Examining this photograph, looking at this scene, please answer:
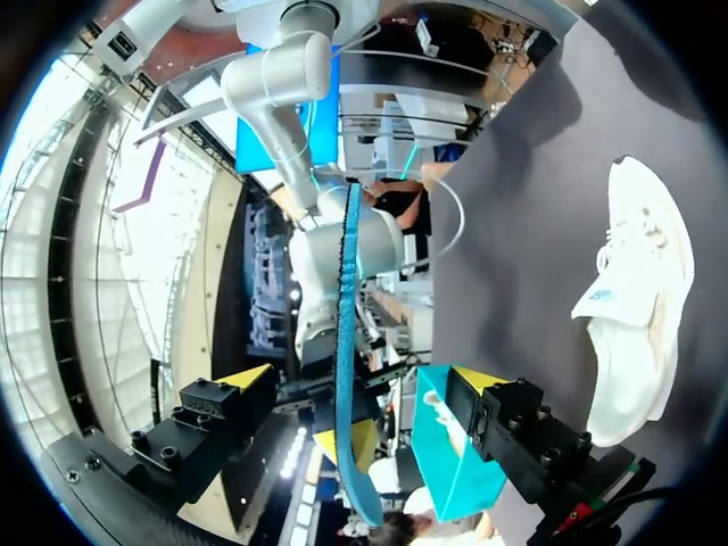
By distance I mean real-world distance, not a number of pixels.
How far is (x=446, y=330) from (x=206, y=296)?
571.0cm

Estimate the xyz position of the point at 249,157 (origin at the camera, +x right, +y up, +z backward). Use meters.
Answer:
(-0.678, 0.735, -1.212)

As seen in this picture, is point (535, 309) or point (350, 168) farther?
point (350, 168)

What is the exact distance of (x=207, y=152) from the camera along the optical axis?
13.461ft

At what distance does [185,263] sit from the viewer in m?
4.315

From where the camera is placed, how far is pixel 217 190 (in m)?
4.862

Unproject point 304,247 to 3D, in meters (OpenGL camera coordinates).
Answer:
(-0.083, 0.046, -0.341)

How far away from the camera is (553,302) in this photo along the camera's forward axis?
1.003ft

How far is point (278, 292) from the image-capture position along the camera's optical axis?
614.1 centimetres

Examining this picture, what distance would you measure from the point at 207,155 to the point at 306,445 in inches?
306.09

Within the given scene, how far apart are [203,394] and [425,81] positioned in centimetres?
210.9

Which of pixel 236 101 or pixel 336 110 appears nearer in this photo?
pixel 236 101

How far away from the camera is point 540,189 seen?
0.318 meters

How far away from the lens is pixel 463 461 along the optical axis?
31.2 cm

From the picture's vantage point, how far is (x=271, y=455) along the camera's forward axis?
4.937m

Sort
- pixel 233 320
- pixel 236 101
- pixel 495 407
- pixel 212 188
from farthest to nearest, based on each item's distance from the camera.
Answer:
pixel 233 320
pixel 212 188
pixel 236 101
pixel 495 407

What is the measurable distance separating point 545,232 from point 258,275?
6511 mm

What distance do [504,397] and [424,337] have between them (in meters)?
2.519

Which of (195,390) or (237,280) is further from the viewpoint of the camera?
(237,280)

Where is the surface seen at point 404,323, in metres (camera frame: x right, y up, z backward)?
(0.528, -0.554, -2.913)

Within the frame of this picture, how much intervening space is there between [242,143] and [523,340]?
63.88 inches

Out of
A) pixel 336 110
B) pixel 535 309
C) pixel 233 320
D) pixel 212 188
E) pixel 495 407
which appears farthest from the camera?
pixel 233 320

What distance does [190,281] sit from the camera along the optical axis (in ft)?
14.630
